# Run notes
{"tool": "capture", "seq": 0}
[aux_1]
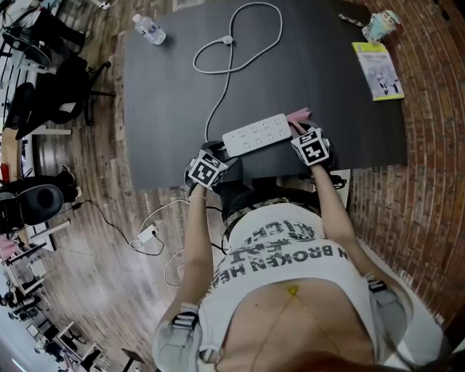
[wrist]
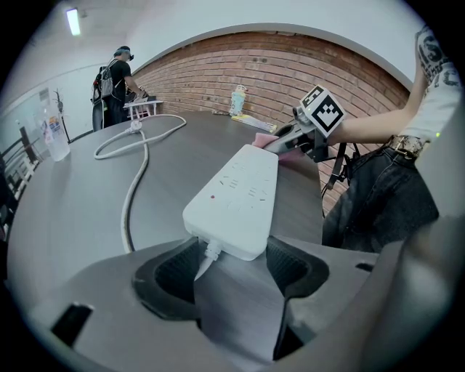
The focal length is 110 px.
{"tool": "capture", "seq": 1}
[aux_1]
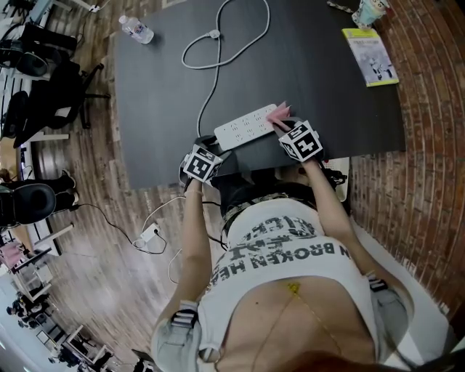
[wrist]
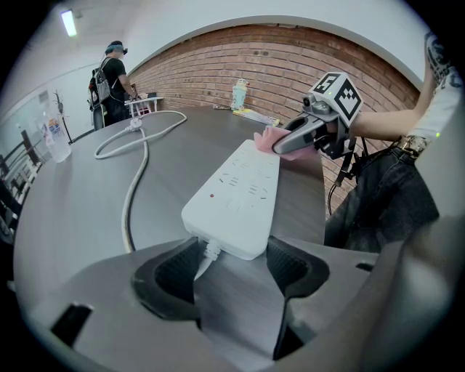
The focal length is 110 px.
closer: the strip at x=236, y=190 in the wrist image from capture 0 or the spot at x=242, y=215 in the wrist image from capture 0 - The spot at x=242, y=215 in the wrist image from capture 0
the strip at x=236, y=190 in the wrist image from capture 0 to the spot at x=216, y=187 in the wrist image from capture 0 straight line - 2.5 cm
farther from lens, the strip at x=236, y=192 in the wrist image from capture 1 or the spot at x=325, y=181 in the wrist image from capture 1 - The spot at x=325, y=181 in the wrist image from capture 1
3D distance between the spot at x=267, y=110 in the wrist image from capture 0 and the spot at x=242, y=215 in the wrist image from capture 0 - 84.1 cm
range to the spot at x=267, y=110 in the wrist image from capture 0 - 68.3 cm
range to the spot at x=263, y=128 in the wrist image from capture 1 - 47.5 cm
